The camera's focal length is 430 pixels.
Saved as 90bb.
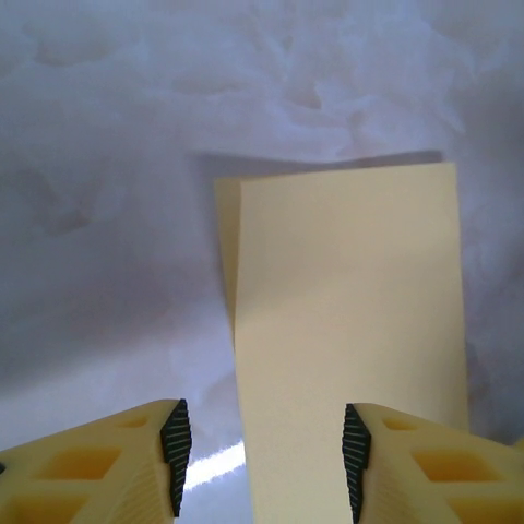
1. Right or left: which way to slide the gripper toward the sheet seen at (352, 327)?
right
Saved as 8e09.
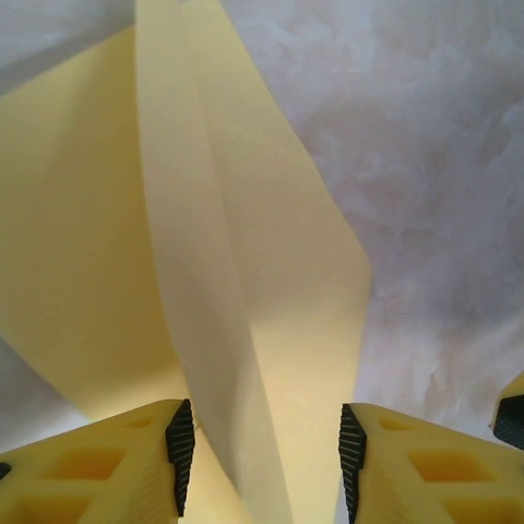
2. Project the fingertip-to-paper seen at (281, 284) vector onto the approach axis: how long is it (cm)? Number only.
5
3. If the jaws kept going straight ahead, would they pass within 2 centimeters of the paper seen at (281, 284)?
yep
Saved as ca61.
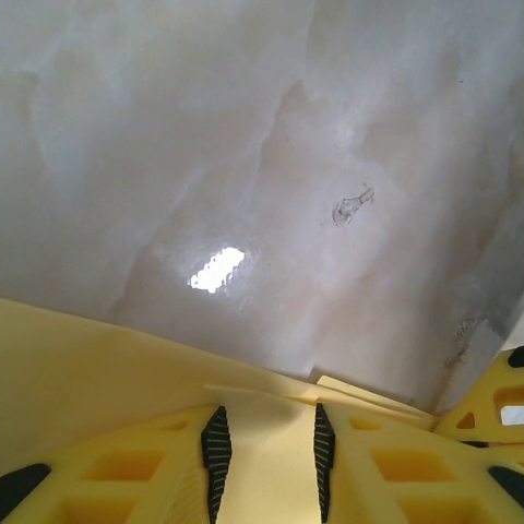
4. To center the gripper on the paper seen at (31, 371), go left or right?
left
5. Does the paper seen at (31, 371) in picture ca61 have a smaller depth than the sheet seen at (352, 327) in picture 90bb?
yep
